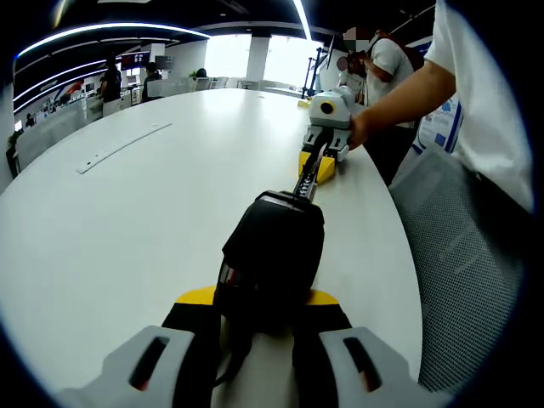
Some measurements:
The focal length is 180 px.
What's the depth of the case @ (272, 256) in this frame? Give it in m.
Approx. 0.07 metres.
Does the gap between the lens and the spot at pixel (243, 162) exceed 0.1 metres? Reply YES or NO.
YES.
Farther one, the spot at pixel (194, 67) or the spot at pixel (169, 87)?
The spot at pixel (194, 67).
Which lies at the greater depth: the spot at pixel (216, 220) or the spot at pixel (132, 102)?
The spot at pixel (132, 102).
